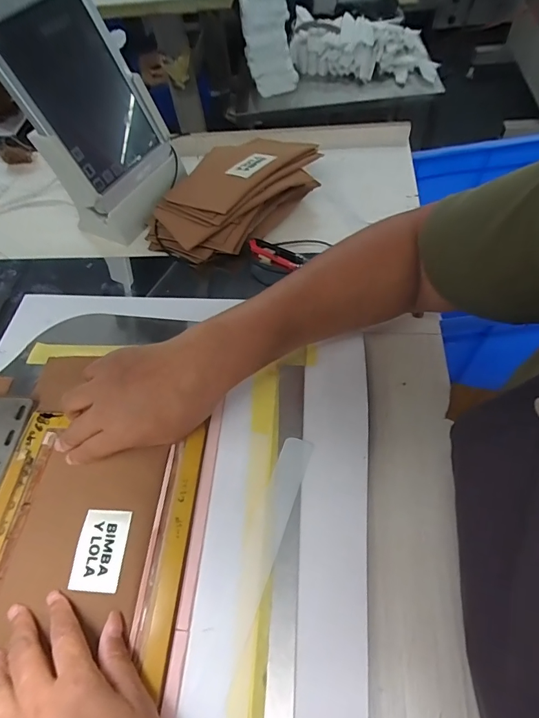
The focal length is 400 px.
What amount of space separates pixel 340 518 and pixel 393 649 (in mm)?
92

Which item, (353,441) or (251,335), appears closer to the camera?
(251,335)

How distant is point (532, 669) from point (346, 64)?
67.39 inches

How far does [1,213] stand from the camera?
0.609 meters

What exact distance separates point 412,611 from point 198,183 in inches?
20.20

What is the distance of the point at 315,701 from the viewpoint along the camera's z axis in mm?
245

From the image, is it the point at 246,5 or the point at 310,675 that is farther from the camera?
the point at 246,5

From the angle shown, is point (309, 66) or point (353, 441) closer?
point (353, 441)

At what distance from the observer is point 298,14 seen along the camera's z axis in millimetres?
1457

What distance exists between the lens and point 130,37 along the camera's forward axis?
1994 mm

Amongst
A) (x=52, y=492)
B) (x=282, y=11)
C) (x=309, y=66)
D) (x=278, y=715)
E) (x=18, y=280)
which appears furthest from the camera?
(x=309, y=66)

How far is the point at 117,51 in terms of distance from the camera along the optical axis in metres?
0.495

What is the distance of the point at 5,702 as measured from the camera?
0.223 meters

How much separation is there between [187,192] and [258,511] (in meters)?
0.403

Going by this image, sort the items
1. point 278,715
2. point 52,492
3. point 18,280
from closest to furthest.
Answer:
point 278,715, point 52,492, point 18,280

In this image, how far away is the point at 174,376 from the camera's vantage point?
0.960 feet

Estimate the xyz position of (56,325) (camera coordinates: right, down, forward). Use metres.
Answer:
(-0.238, -0.036, 0.445)

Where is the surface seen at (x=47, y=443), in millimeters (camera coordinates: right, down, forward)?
(-202, 78, 357)

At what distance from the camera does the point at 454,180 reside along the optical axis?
0.691 meters

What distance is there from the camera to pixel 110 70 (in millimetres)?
498

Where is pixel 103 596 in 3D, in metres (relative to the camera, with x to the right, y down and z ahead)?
(-0.123, 0.176, 0.284)

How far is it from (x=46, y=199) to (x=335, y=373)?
0.528 meters

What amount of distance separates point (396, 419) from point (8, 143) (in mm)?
749
